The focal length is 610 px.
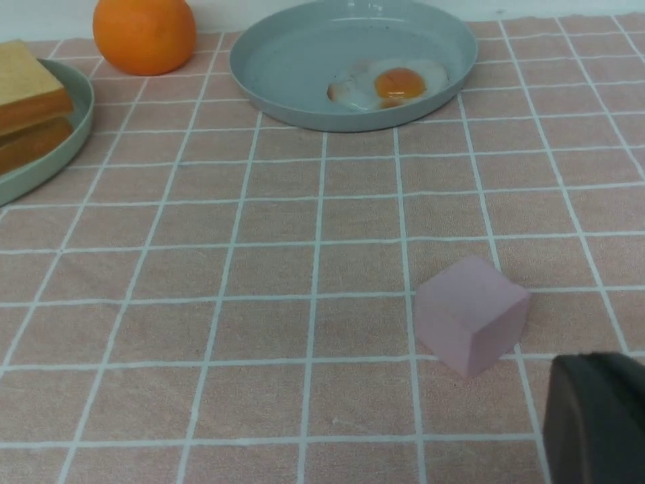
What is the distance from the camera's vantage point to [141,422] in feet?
0.87

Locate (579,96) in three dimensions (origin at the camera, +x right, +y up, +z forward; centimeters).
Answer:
(18.3, 10.4, 43.0)

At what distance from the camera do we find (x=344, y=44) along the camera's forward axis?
0.51 metres

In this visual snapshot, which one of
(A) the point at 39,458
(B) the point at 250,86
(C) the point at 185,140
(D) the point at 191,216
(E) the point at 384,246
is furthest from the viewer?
(B) the point at 250,86

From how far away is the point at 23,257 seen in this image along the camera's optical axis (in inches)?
13.79

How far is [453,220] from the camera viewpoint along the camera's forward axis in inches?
13.58

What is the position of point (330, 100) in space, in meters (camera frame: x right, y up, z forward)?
(0.006, 0.104, 0.450)

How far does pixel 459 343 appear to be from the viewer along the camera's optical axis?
0.25 m

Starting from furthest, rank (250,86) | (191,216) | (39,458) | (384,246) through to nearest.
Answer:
(250,86), (191,216), (384,246), (39,458)

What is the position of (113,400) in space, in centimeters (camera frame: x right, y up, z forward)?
(-9.3, -7.1, 27.6)

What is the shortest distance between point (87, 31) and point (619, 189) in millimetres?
468

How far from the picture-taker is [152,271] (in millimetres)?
335

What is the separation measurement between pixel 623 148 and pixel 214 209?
0.26 metres

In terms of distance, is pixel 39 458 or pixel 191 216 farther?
pixel 191 216

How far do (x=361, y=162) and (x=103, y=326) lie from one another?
0.603 ft

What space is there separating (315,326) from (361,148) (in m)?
0.15

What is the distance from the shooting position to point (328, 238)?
342 mm

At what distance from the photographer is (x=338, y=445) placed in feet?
0.82

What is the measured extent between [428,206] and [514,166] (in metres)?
0.07

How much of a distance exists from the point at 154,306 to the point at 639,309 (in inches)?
9.43

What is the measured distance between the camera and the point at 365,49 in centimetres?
50.4

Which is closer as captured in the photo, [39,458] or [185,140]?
[39,458]
